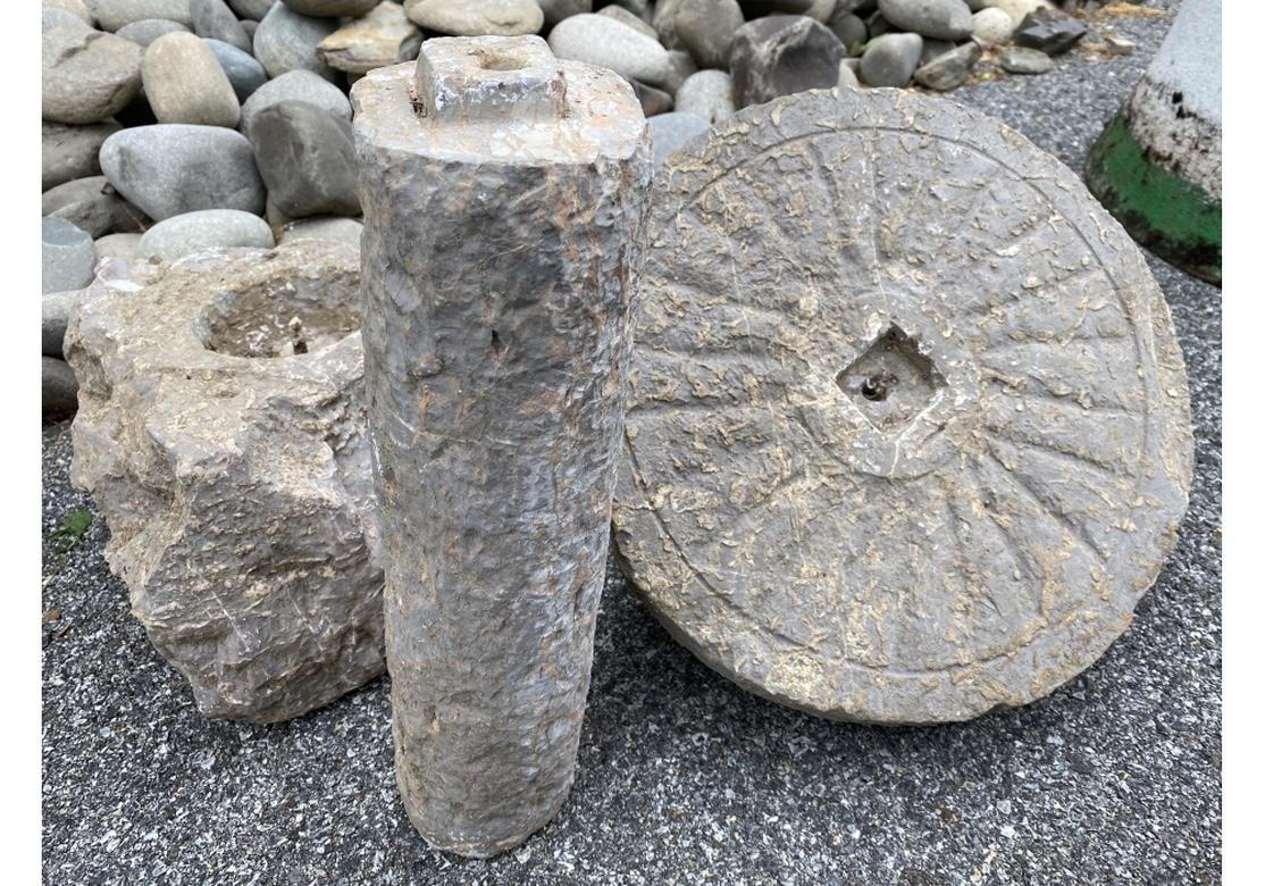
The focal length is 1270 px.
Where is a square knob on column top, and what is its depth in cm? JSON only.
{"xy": [489, 80], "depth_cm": 63.1}
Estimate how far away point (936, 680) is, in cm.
90.5
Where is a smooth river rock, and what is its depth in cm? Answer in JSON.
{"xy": [182, 168], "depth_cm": 136.7}
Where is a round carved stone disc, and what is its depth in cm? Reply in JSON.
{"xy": [897, 414], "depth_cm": 94.8}
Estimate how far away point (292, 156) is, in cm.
132.0
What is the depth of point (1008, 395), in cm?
94.4
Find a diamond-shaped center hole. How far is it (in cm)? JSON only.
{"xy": [890, 379], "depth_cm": 95.9}
